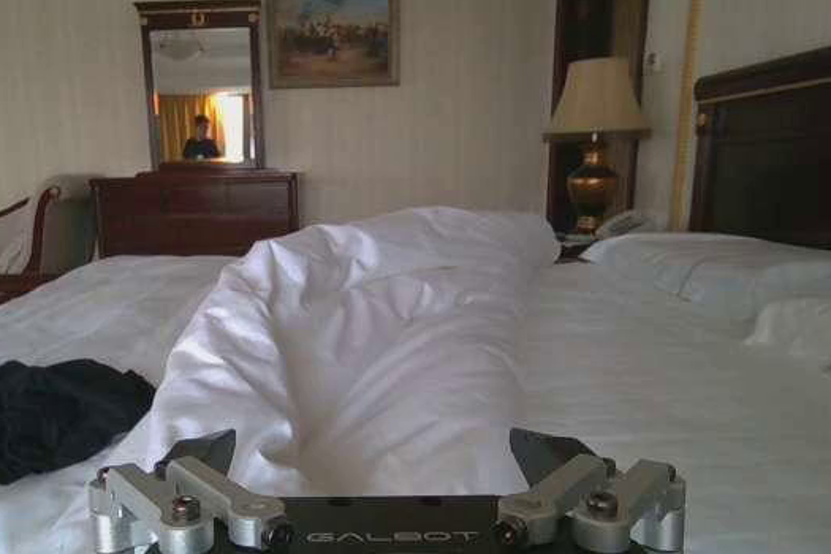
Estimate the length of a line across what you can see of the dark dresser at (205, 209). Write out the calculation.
Actual size ≈ 111.7 cm
Edge pixels: (97, 211), (297, 209)
Size in pixels = sqrt((297 - 97)^2 + (211 - 209)^2) = 200 px
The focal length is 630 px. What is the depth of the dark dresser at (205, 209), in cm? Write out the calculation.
Distance from the camera = focal length * actual size / size in pixels = 630 * 111.7 / 200 = 351.9 cm
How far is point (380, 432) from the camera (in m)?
0.590
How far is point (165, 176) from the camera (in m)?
3.443
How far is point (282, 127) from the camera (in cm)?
381.3
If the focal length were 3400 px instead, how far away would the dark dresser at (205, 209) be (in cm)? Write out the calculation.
Distance from the camera = focal length * actual size / size in pixels = 3400 * 111.7 / 200 = 1898.9 cm
